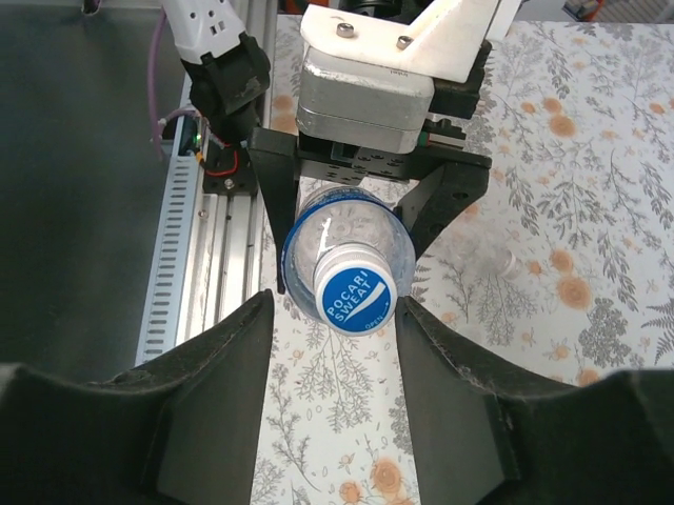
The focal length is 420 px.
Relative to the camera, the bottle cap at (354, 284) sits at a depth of 5.7 inches.
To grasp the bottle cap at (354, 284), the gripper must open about 1.1 inches.
